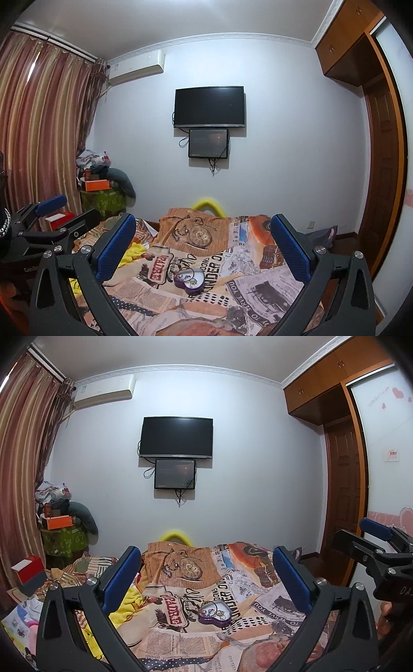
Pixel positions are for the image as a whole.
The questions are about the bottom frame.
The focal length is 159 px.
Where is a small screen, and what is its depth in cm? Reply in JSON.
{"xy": [174, 474], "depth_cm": 148.0}
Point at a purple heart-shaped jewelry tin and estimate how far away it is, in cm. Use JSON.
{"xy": [215, 613], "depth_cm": 38.8}
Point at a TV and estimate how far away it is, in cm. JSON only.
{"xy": [176, 437], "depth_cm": 145.5}
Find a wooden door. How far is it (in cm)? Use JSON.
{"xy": [340, 496], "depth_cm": 153.7}
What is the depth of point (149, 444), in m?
1.42
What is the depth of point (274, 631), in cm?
27.4
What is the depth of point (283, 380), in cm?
154.0
